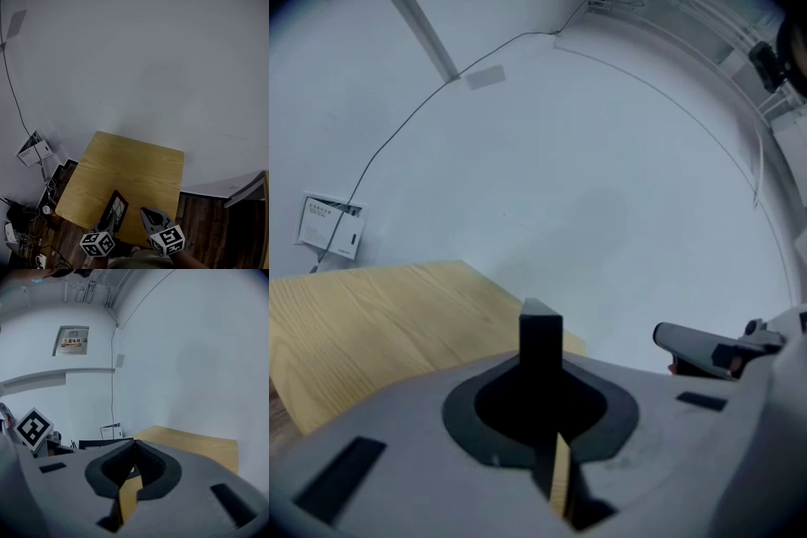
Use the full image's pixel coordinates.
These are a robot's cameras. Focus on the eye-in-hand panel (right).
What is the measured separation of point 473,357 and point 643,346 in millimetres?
709

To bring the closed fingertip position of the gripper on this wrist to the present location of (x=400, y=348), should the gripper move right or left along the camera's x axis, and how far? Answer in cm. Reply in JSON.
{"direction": "left", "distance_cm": 18.0}

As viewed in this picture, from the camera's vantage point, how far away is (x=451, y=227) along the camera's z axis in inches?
22.71

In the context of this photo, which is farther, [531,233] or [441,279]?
[531,233]

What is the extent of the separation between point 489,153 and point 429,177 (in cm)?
28.6

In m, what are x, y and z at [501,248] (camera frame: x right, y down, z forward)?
(-0.135, -0.077, 0.577)

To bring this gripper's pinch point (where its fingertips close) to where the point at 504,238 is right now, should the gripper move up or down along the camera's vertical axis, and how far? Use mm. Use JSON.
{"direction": "up", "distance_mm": 165}

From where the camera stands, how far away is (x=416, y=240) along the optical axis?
58.7 cm

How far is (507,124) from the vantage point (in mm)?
530

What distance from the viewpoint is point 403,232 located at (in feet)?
1.922

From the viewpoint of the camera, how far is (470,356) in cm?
22.2

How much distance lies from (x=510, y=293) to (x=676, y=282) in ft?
2.302

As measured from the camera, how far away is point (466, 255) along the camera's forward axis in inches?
23.01

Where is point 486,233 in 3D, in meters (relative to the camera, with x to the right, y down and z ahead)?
(-0.197, -0.134, 0.575)

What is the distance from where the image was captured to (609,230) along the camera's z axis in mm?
557

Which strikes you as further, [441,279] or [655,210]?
[655,210]

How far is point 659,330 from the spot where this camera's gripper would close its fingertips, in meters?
0.119

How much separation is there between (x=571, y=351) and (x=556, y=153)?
71.5cm

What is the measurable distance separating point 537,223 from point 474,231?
0.802 ft

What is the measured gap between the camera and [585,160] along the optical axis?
53.5cm

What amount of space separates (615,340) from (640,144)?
33.29 inches

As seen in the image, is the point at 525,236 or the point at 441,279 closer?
the point at 441,279

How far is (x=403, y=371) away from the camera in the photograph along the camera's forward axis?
0.131 m

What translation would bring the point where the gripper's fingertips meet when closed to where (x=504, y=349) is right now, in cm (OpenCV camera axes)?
(-6.8, 10.7, 18.1)

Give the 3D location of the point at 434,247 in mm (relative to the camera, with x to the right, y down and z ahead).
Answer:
(-432, -91, 586)
